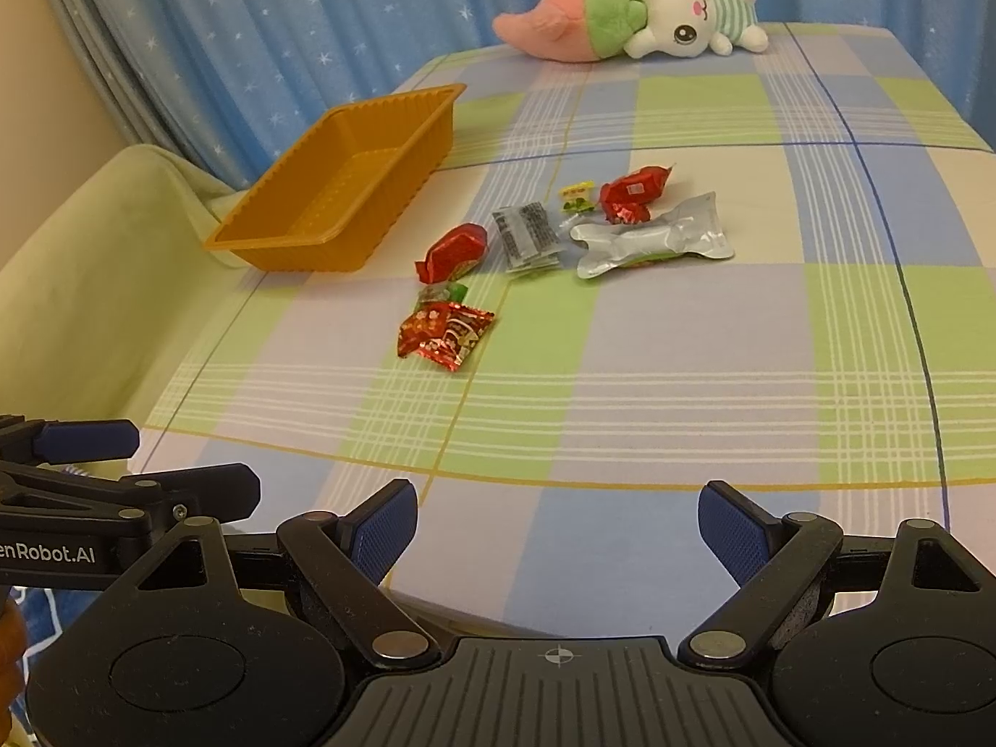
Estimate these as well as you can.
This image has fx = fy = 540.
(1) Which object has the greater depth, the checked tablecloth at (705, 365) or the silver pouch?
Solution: the silver pouch
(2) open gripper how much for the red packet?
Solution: around 3.6cm
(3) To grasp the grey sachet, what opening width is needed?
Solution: around 4.1cm
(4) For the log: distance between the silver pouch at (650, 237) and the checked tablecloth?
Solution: around 10.8cm
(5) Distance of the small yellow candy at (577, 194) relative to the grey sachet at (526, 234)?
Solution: around 7.0cm
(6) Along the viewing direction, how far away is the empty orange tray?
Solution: around 53.9cm
